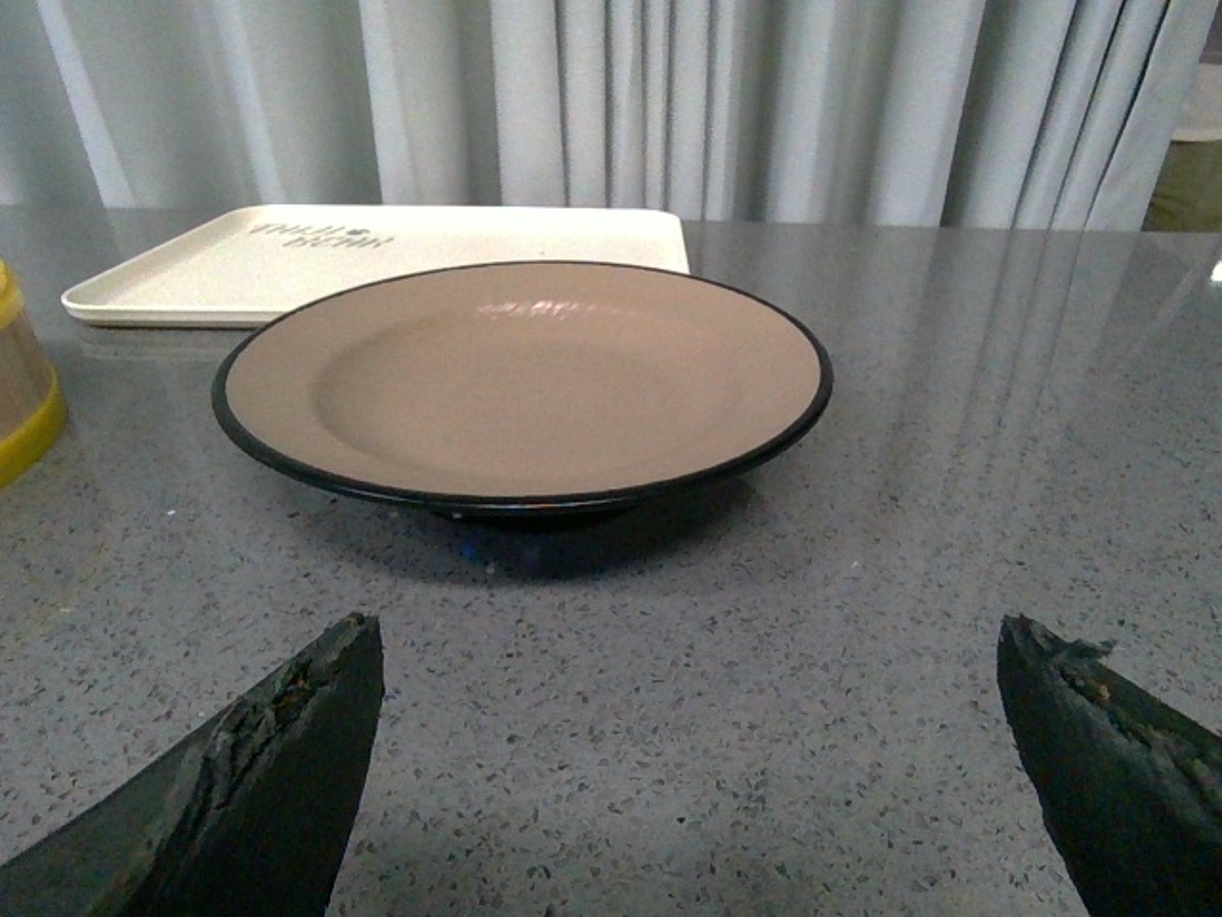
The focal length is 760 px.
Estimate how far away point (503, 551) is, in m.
0.253
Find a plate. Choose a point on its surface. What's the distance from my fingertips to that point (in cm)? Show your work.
Where the fingertips would meet: at (671, 638), depth ~ 10.0 cm
Plate: at (526, 383), depth ~ 32.5 cm
Forward = object depth - fingertip depth = 32.5 - 10.0 = 22.5 cm
Right of the fingertips ~ -4.4 cm
Down from the fingertips ~ -5.9 cm
Distance = sqrt(forward**2 + right**2 + down**2) = sqrt(22.5**2 + (-4.4)**2 + (-5.9)**2) = 23.7 cm
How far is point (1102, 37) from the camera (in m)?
0.570
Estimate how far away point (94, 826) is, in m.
0.063
